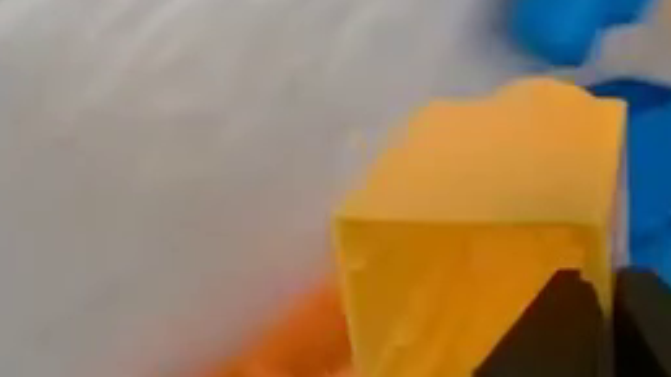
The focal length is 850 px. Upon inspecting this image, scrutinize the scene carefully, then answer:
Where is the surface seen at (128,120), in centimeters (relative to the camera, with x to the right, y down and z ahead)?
(-4.0, -1.4, 18.0)

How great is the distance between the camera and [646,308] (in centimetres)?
8.7

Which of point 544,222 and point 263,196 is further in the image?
point 263,196

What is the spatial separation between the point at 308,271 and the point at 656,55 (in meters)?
0.156

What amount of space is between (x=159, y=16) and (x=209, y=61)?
1.4cm

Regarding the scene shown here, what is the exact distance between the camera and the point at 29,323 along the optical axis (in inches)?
7.05

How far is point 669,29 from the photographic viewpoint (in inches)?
11.30

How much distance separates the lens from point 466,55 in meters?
0.231

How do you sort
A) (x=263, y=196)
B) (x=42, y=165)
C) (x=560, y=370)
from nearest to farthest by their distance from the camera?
(x=560, y=370), (x=42, y=165), (x=263, y=196)

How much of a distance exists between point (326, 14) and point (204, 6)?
3.1 cm

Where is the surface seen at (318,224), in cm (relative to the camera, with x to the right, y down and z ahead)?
(-0.3, 0.9, 21.5)

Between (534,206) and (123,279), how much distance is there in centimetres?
11.6

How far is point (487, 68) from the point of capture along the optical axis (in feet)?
0.777

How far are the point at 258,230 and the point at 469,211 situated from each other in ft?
0.374

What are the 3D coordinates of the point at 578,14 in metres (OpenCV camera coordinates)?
(0.064, -0.046, 0.213)

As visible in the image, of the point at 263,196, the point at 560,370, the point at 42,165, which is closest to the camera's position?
the point at 560,370

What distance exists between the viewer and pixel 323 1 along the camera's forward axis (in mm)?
199

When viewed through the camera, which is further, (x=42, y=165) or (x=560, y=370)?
(x=42, y=165)

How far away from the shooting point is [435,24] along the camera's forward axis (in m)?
0.221

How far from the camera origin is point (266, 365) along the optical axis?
20.4 cm

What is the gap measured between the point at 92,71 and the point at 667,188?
16.9 cm

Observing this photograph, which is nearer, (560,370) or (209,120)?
(560,370)

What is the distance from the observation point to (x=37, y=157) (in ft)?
0.562
